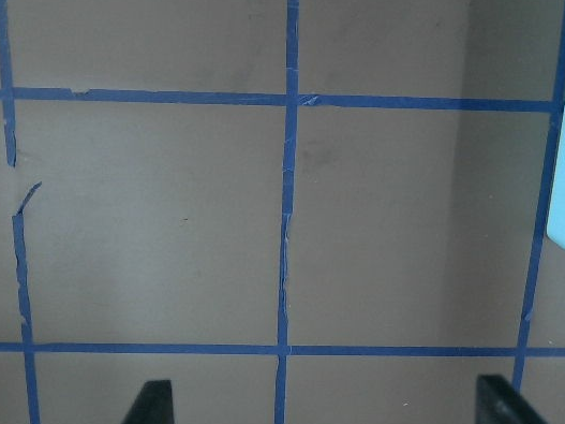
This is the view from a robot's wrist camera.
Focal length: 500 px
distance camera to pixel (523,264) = 480 millimeters
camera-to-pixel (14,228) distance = 458 millimeters
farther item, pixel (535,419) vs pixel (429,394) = pixel (429,394)
